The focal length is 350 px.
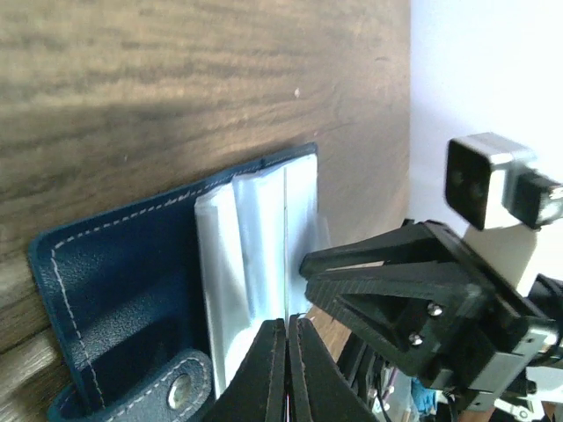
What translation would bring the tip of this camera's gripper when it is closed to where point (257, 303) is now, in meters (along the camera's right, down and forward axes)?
(-0.013, 0.006, 0.061)

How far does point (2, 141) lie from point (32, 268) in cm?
2.9

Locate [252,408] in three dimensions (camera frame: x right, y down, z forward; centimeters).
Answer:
(-0.5, 3.0, 5.3)

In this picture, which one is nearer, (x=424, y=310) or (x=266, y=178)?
(x=266, y=178)

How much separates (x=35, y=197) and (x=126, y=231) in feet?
0.083

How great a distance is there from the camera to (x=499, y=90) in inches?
21.77

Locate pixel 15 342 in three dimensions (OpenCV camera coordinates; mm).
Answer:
(-62, 30, 79)

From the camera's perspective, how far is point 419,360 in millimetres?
182

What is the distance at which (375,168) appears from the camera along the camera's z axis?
382 mm

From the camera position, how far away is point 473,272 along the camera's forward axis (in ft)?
0.577

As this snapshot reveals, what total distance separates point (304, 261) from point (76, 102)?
133 mm

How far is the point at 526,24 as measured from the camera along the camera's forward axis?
20.12 inches

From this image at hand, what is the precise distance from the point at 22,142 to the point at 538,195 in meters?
0.188

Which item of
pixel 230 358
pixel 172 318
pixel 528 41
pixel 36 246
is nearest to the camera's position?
pixel 36 246

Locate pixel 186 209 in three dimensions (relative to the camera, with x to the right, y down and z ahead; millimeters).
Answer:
(-35, -2, 123)

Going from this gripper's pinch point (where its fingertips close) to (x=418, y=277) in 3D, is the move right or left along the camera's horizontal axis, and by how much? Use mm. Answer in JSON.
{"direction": "right", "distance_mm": 65}

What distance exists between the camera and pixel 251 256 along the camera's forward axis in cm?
14.9

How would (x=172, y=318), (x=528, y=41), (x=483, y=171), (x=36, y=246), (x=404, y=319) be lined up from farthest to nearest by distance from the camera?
(x=528, y=41)
(x=404, y=319)
(x=483, y=171)
(x=172, y=318)
(x=36, y=246)

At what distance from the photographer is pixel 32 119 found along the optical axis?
79mm

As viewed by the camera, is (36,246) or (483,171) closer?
(36,246)

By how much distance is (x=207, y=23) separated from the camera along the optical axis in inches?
5.09

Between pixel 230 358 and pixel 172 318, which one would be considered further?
pixel 230 358

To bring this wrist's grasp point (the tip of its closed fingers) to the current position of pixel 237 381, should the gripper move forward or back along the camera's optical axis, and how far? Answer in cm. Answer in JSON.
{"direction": "back", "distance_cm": 3.5}

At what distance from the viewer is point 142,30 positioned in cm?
10.4

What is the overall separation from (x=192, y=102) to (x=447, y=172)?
0.149 m

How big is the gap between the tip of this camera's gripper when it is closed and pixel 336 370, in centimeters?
3.3

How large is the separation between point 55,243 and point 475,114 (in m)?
0.647
